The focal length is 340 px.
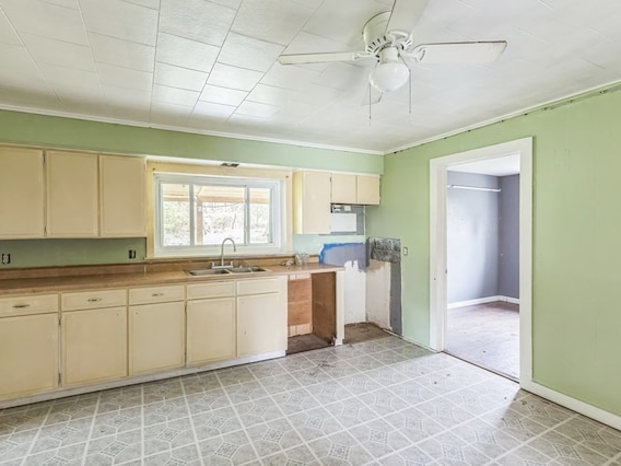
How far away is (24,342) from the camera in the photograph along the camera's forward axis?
8.45 ft

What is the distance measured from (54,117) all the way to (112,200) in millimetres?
847

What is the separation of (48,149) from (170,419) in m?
2.47

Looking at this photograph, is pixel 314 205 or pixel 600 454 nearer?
pixel 600 454

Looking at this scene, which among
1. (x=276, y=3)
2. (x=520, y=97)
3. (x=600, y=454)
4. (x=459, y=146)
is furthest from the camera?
(x=459, y=146)

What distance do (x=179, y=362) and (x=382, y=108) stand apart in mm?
2959

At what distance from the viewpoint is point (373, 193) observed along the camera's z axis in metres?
4.56

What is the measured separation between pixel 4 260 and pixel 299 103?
2913 mm

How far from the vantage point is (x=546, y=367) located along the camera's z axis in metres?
2.84

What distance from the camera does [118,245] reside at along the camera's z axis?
3318 mm

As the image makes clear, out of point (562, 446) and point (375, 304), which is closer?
point (562, 446)

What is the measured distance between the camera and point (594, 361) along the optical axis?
2.56 meters

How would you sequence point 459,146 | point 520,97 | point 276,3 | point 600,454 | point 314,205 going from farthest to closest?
point 314,205
point 459,146
point 520,97
point 600,454
point 276,3

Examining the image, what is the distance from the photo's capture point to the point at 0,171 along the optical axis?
106 inches

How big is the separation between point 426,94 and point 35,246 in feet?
11.9

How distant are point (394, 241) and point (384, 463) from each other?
2.76 metres

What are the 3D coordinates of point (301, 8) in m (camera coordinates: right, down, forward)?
(-0.04, -1.05, 1.57)

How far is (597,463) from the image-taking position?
208cm

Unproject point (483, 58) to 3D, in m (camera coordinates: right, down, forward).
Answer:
(0.84, -0.85, 1.66)

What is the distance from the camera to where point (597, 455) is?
2.15m

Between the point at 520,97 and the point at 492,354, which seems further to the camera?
the point at 492,354

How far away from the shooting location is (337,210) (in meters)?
4.68

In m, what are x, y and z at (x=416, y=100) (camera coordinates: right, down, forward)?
(0.85, -1.07, 2.74)
